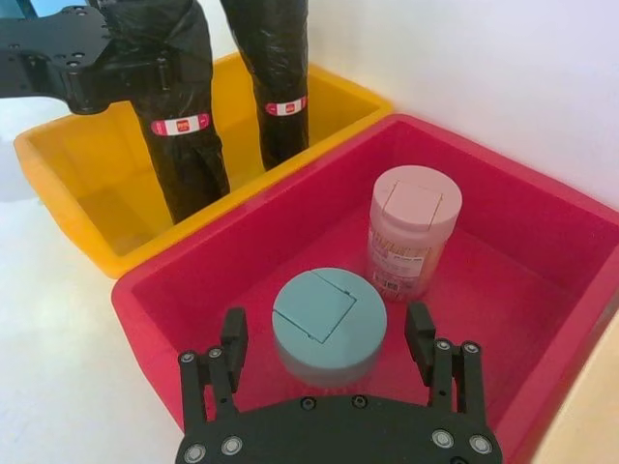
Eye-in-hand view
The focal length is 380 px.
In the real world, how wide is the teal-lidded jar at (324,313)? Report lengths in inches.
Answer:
1.9
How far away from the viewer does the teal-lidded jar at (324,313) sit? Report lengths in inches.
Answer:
6.3
